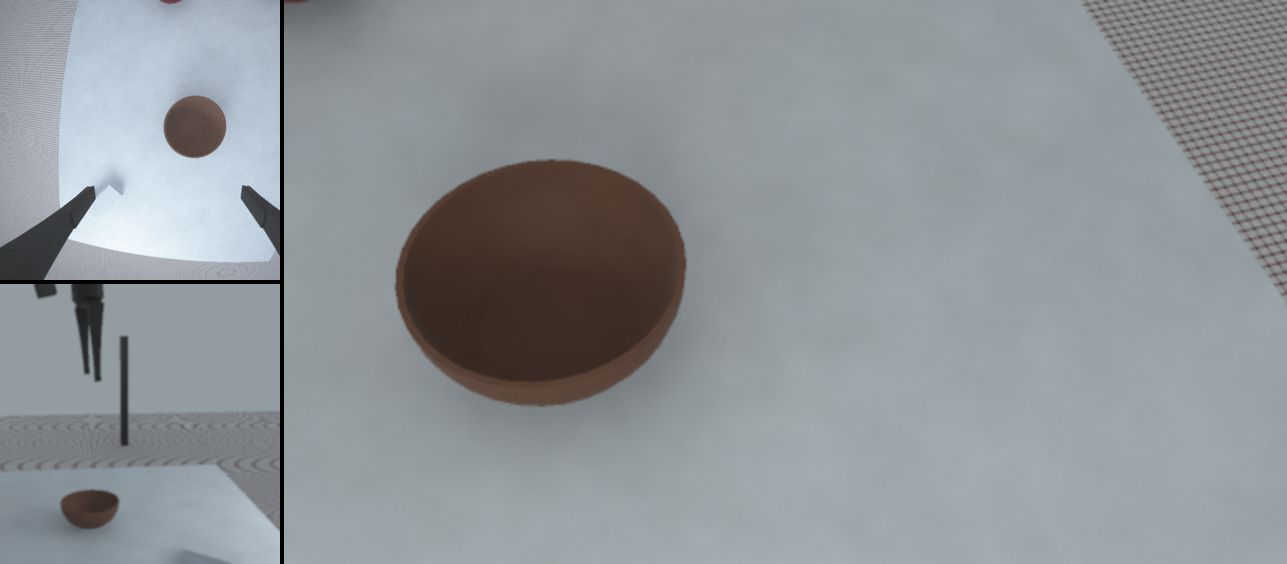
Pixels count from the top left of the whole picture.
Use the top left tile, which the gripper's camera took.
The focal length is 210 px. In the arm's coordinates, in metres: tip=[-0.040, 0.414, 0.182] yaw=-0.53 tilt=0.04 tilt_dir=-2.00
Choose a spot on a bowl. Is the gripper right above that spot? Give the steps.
Bowl: pixel (195, 126)
Going straight down, the gripper lands at: (167, 126)
Error right in the image ≈ 0.057 m
Error up in the image ≈ -0.007 m
Image right, in the arm's axes = (cos(yaw), sin(yaw)) = (cos(-0.53), sin(-0.53)) = (0.863, -0.506)
Image up, in the arm's axes = (-sin(yaw), cos(yaw)) = (0.506, 0.863)
Move = error right · image right + error up · image up = 0.057 · (0.863, -0.506) + (-0.007) · (0.506, 0.863) = (0.046, -0.035) m
Target = tip + move = (-0.040, 0.414) + (0.046, -0.035) = (0.006, 0.379) m
Length of the move = √(0.046² + (-0.035)²) = 0.058 m
Lined up (within 0.02 m)? 0.058 ≥ 0.02, so no
